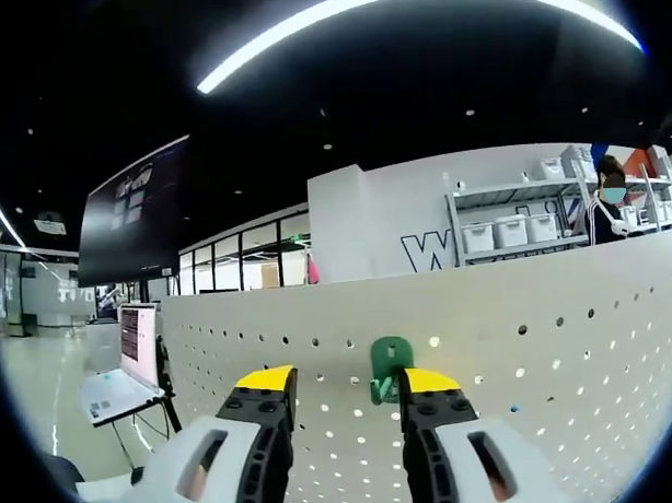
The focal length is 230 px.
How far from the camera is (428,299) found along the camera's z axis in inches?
4.55

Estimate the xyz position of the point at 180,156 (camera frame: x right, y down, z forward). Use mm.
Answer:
(-388, -239, 444)

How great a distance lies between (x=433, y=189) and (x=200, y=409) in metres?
2.737

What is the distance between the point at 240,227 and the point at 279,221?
1025 mm

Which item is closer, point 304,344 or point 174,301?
point 304,344

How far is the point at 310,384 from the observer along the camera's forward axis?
0.144 meters

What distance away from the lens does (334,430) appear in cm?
13.2

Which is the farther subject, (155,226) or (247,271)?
(247,271)

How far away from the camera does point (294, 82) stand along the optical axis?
1666 millimetres

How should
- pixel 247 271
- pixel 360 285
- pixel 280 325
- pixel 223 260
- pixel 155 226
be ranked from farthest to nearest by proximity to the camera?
pixel 223 260, pixel 247 271, pixel 155 226, pixel 280 325, pixel 360 285

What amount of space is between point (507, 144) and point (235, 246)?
4918mm

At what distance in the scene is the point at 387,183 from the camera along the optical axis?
2.692 metres

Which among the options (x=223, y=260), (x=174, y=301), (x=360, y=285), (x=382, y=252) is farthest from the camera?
(x=223, y=260)

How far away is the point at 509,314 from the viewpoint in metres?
0.094

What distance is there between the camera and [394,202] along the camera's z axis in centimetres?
263.3

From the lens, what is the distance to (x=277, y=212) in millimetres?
4036

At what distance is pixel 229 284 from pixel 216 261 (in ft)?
2.212

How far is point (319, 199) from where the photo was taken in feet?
9.695

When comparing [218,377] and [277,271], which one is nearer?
[218,377]

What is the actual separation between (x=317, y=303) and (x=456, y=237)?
1897 mm

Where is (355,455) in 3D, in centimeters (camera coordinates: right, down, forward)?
(1.3, 15.2, 12.2)

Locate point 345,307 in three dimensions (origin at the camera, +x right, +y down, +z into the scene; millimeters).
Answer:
(6, 34, 137)

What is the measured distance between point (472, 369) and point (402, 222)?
8.518 ft
